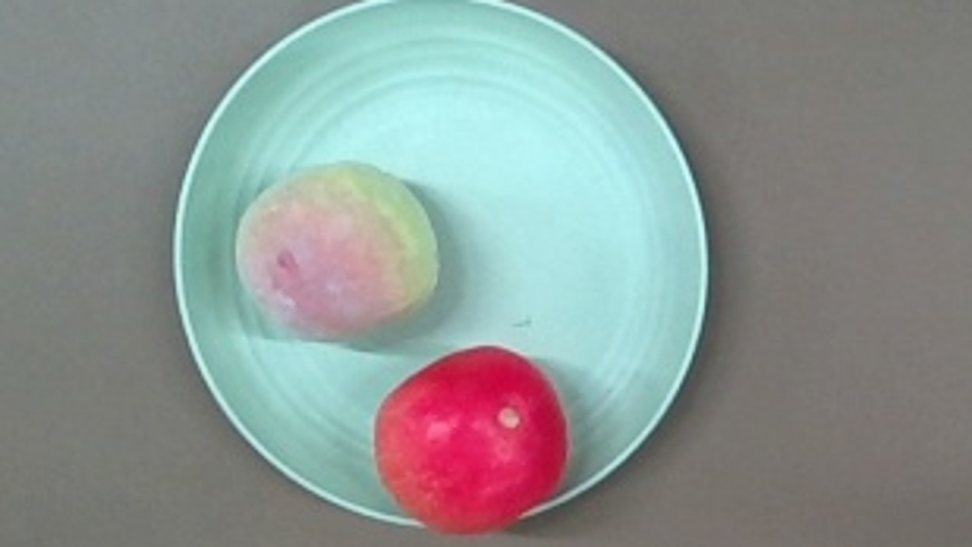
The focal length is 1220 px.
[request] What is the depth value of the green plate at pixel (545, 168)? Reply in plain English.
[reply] The estimated depth of the green plate at pixel (545, 168) from the camera is 52.9 cm.
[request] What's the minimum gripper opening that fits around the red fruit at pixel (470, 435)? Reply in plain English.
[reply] The red fruit at pixel (470, 435) is roughly 7.6 cm across.
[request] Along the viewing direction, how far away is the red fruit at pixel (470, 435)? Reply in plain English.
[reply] Measured from the camera, the red fruit at pixel (470, 435) is 48.1 cm away.
